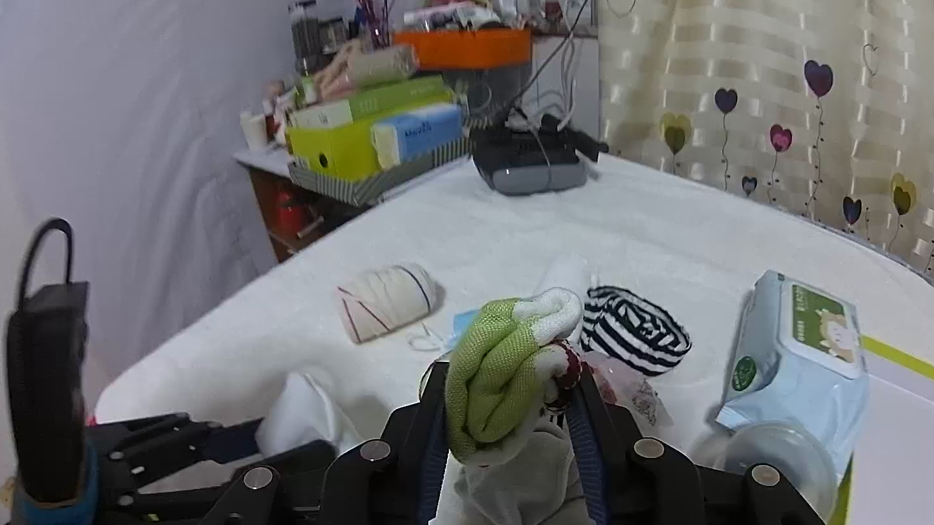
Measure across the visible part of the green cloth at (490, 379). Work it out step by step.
Physical size ≈ 2.4 cm
Opposite edges: (446, 382), (537, 377)
Size in pixels = sqrt((537 - 446)^2 + (382 - 377)^2) = 91 px
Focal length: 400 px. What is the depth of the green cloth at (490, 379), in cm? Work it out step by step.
Distance from the camera = focal length * physical size / size in pixels = 400 * 2.4 / 91 = 10.5 cm
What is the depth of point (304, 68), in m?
0.85
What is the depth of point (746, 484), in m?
0.06
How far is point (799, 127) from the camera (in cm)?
52.1
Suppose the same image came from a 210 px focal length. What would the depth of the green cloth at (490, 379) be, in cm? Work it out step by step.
Distance from the camera = focal length * physical size / size in pixels = 210 * 2.4 / 91 = 5.5 cm
